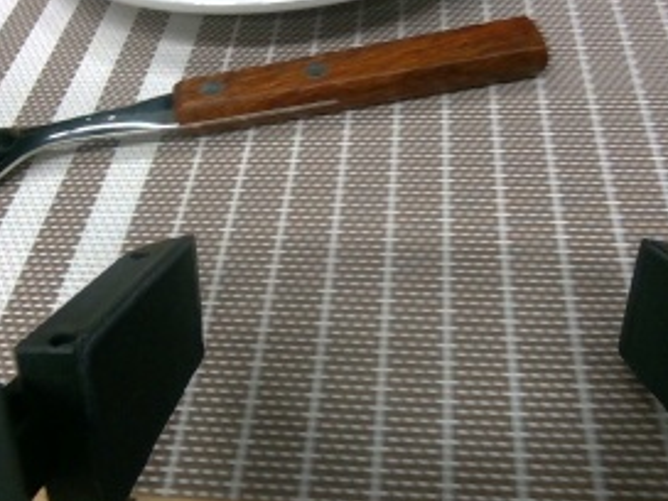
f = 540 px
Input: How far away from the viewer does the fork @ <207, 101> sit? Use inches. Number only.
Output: 5.4
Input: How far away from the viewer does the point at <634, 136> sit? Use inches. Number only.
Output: 5.1
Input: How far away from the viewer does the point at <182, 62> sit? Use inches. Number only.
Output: 6.3
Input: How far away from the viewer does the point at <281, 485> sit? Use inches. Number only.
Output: 3.9
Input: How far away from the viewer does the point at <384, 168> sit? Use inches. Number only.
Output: 5.2
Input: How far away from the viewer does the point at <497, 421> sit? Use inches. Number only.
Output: 3.9
